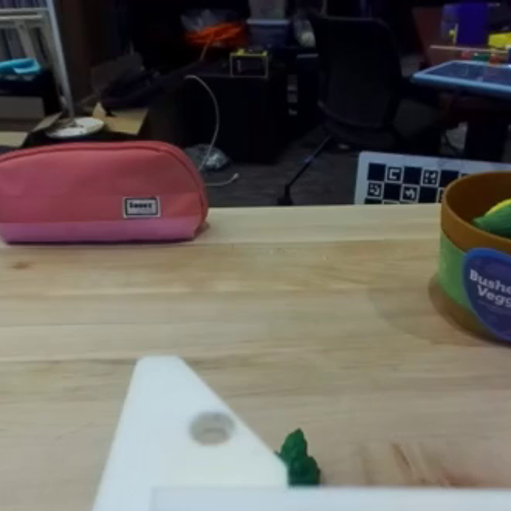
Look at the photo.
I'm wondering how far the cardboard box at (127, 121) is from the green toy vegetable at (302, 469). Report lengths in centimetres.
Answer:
302.0 cm
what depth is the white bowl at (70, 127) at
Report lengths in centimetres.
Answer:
299.6 cm
